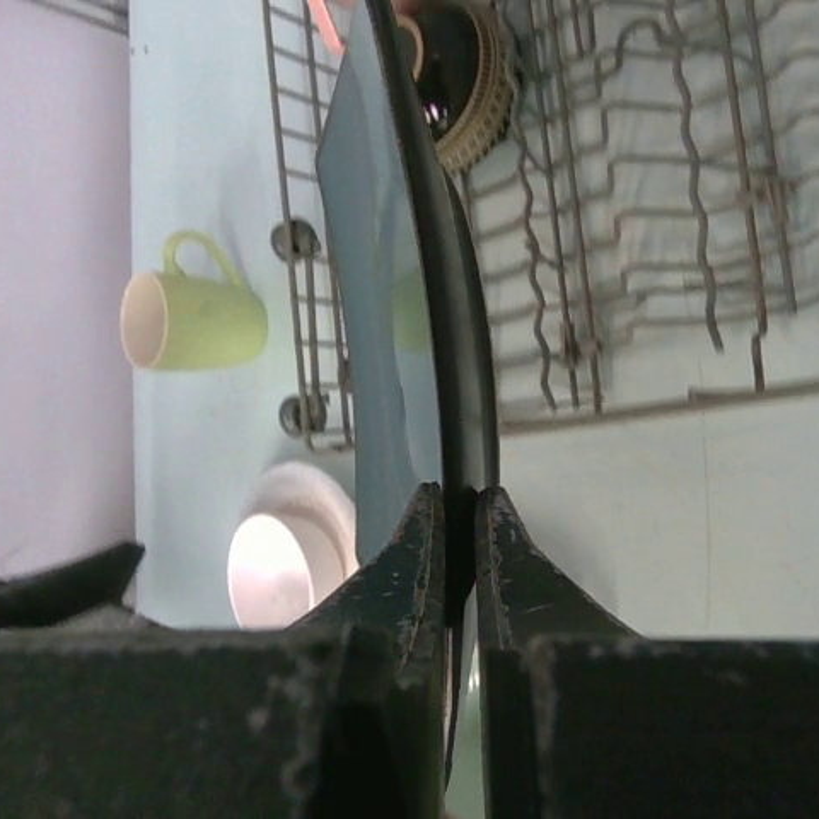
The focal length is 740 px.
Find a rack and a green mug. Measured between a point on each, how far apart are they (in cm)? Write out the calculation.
Rack: at (813, 197), depth ≈ 35.6 cm
Green mug: at (195, 319), depth ≈ 59.9 cm
Gap across the image ≈ 39.1 cm
Depth gap = 59.9 - 35.6 = 24.3 cm
Distance = √(gap across the image² + depth gap²) = √(39.1² + 24.3²) = 46.0 cm
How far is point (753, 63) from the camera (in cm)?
37.0
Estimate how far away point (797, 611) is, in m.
0.370
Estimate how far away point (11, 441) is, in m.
0.780
